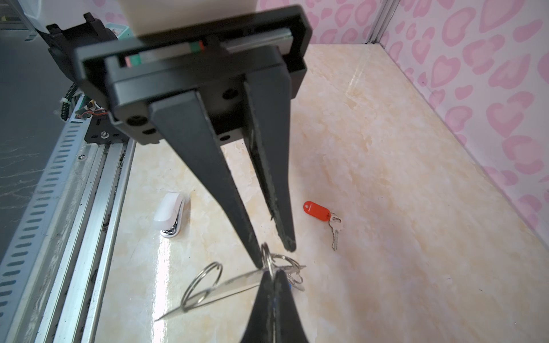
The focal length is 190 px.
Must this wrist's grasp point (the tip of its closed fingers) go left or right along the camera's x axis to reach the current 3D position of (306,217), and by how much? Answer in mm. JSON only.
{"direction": "right", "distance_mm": 58}

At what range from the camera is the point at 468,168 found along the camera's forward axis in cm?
41.6

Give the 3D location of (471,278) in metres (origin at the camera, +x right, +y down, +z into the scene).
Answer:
(0.313, 0.156, 0.302)

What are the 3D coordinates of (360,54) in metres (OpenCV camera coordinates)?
(0.281, -0.353, 0.615)

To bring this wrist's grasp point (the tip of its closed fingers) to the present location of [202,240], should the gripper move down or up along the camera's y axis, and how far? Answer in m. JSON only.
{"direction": "down", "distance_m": 0.048}

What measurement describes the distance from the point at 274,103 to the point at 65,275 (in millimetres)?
365

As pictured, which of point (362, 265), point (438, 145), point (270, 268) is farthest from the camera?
point (438, 145)

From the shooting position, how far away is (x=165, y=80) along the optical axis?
0.243 ft

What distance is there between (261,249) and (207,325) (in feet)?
0.713

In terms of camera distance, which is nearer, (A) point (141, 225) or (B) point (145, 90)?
(B) point (145, 90)

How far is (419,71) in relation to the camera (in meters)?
0.567

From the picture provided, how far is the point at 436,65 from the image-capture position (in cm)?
51.9

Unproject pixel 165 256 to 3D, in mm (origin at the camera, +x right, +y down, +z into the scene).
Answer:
(-155, 114, 279)

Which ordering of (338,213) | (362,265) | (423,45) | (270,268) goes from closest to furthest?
(270,268) → (362,265) → (338,213) → (423,45)

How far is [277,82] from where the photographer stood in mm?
83

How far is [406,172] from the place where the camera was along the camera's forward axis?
0.396 m

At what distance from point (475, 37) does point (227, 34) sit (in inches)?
24.95

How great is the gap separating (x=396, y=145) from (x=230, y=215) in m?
0.459

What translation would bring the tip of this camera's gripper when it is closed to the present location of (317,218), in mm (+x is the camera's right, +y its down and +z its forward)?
(76, 23, 234)

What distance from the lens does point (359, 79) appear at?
1.783 ft

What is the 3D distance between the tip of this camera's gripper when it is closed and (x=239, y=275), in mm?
206

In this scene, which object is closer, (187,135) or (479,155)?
(187,135)

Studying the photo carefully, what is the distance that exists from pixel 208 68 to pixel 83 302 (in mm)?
337

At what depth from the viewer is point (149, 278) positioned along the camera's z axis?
264 mm

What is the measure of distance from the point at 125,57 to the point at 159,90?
0.068 feet

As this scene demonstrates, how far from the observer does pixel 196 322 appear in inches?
9.62

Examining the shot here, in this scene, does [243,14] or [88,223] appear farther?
[88,223]
